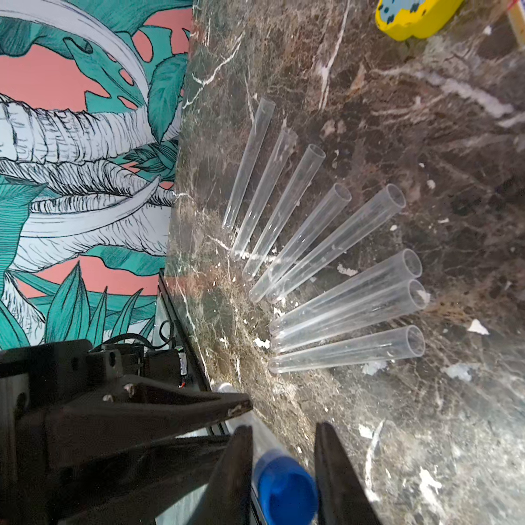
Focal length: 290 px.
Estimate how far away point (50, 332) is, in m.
0.68
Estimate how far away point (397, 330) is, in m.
0.17
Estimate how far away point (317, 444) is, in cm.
8.3
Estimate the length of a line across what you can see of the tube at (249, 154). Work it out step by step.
True size ~ 15.5 cm
Edges: (224, 228), (268, 100)
Size in the image = sqrt((268 - 224)**2 + (228 - 100)**2) = 135 px
